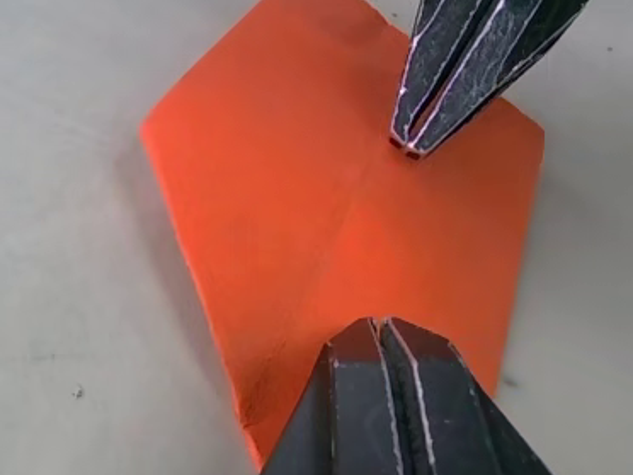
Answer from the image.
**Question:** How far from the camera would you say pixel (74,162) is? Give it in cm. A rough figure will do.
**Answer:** 12 cm

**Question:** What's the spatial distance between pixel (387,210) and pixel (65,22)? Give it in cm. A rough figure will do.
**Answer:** 8 cm

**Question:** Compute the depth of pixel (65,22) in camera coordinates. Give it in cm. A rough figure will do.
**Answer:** 15 cm

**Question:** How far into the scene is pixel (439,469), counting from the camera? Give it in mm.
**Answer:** 60 mm

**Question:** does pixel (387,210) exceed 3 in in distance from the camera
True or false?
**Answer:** true

